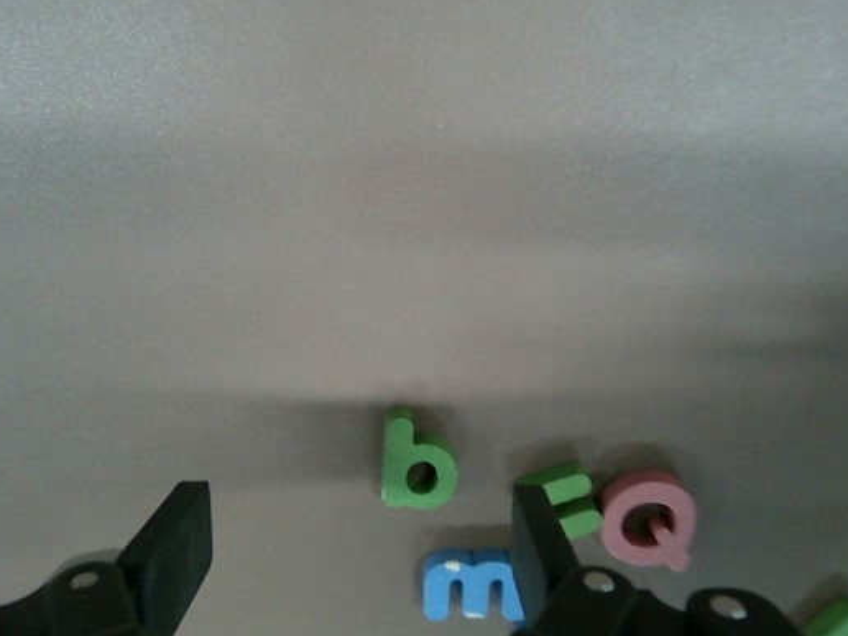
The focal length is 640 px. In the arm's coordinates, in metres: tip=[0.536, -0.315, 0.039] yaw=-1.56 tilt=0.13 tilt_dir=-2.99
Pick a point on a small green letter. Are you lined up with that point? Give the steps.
Small green letter: at (418, 479)
Where the gripper would land: (365, 445)
Offset right in the image ≈ 0.018 m
Offset up in the image ≈ -0.013 m
Image right, in the arm's axes = (cos(yaw), sin(yaw)) = (cos(-1.56), sin(-1.56)) = (0.011, -1.000)
Image up, in the arm's axes = (-sin(yaw), cos(yaw)) = (1.000, 0.011)
Move = offset right * image right + offset up * image up = 0.018 * (0.011, -1.000) + (-0.013) * (1.000, 0.011) = (-0.013, -0.018) m
New position = tip + move = (0.536, -0.315) + (-0.013, -0.018) = (0.523, -0.333) m
Length of the move = sqrt((-0.013)^2 + (-0.018)^2) = 0.022 m
Lined up (within 0.02 m)? 0.022 >= 0.02, so no
